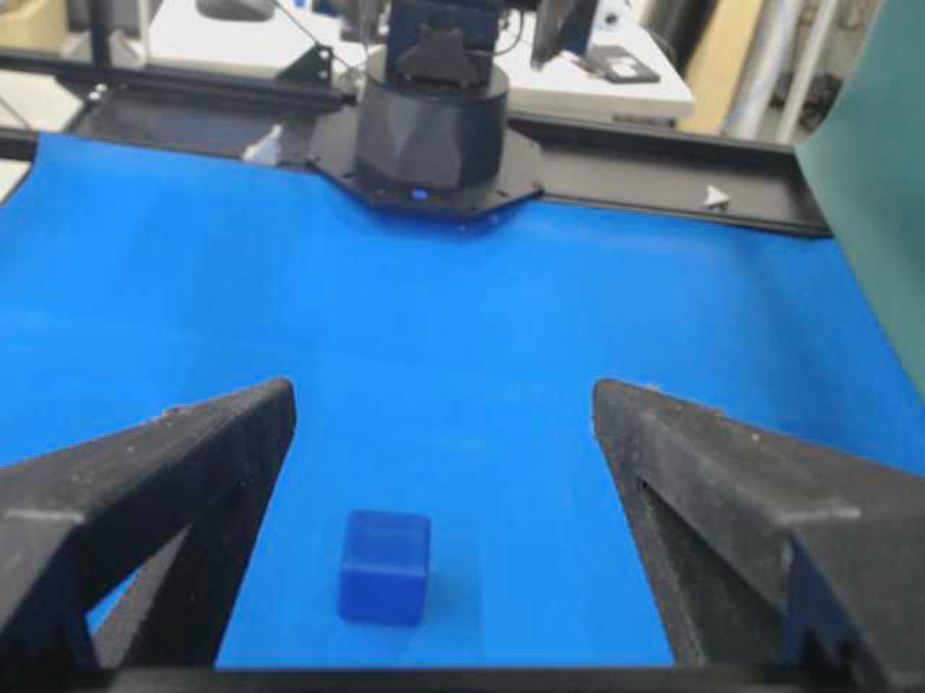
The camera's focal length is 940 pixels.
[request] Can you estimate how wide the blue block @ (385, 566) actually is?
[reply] around 4 centimetres
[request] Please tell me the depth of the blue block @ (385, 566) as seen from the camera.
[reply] around 42 centimetres
